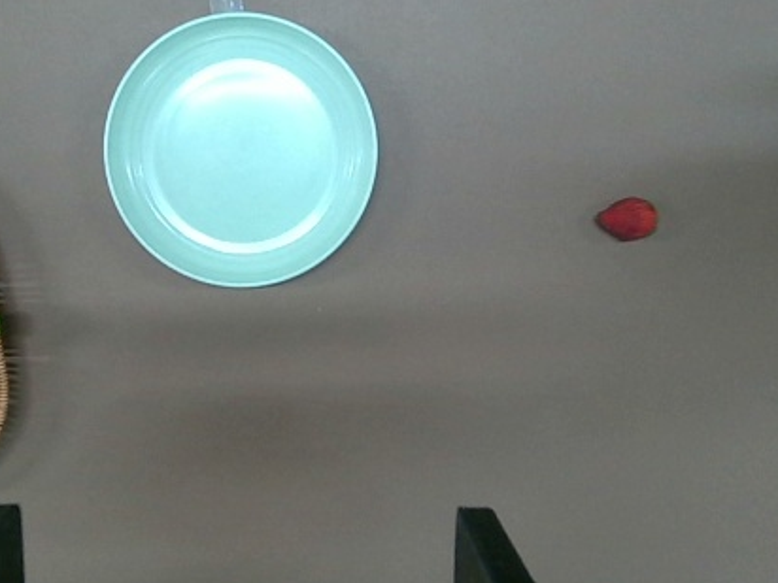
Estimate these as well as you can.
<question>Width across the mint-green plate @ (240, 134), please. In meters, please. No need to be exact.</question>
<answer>About 0.20 meters.</answer>
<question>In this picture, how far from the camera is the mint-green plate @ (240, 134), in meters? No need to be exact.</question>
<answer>About 0.55 meters.</answer>
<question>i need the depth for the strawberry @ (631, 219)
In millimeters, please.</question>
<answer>About 523 millimeters.</answer>
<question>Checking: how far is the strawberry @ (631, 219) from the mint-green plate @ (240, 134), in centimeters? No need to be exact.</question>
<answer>About 29 centimeters.</answer>
